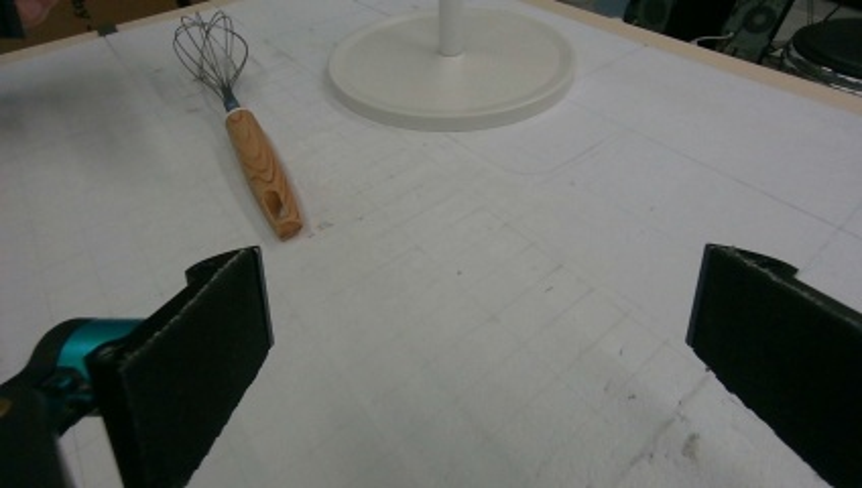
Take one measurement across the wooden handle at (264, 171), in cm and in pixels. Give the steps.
Physical span ≈ 2.1 cm
Edge pixels: (247, 180), (280, 164)
Span in pixels = √((280 − 247)² + (180 − 164)²) = 37 px
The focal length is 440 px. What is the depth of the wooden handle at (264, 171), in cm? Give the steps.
Distance = focal length × physical span ÷ span in pixels = 440 × 2.1 ÷ 37 = 25.0 cm
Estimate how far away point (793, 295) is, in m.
0.07
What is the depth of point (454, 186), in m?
0.27
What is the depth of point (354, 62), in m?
0.38
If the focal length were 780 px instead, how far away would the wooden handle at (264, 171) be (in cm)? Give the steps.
Distance = focal length × physical span ÷ span in pixels = 780 × 2.1 ÷ 37 = 44.3 cm
